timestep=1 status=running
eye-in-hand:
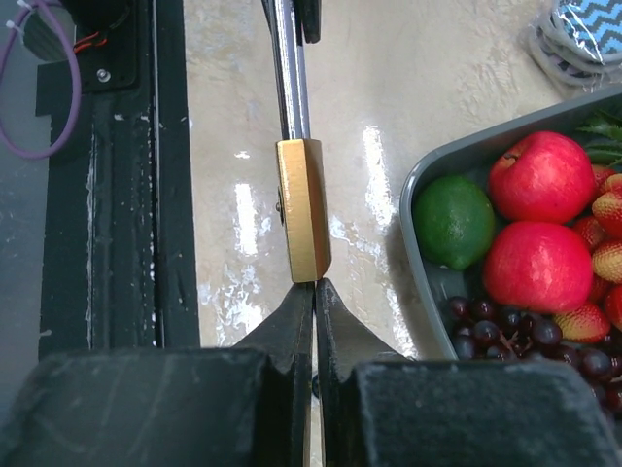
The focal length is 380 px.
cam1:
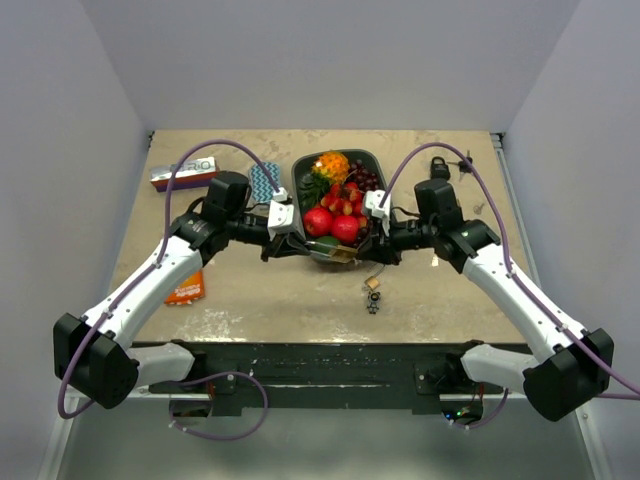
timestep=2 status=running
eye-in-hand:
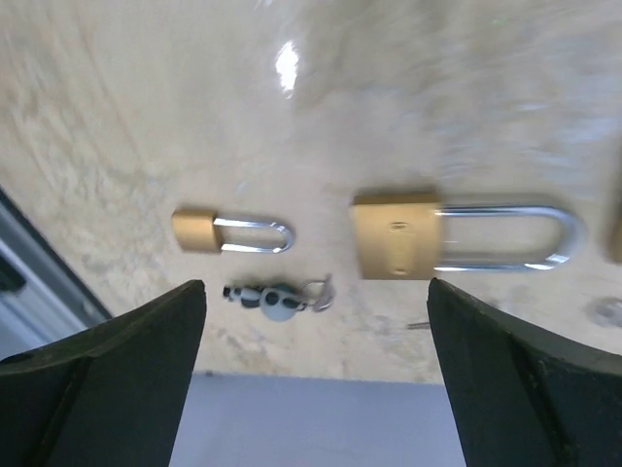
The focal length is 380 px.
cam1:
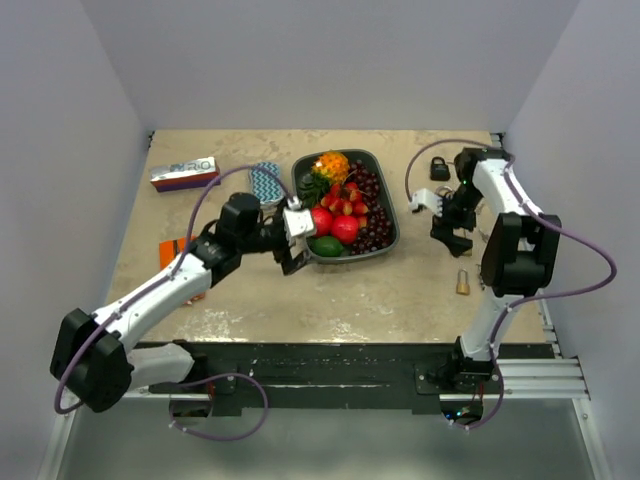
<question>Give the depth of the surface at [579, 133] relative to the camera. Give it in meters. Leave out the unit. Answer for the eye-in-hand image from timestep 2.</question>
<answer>0.169</answer>
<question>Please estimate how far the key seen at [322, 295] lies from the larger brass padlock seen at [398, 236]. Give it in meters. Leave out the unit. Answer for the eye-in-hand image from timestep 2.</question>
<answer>0.088</answer>
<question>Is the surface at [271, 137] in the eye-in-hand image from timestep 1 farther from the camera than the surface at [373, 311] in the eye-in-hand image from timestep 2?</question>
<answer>yes</answer>
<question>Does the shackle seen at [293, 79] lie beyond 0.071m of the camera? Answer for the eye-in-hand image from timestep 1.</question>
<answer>yes</answer>
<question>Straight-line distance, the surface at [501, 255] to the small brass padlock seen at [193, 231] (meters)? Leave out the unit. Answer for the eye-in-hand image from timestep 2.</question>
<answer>0.187</answer>
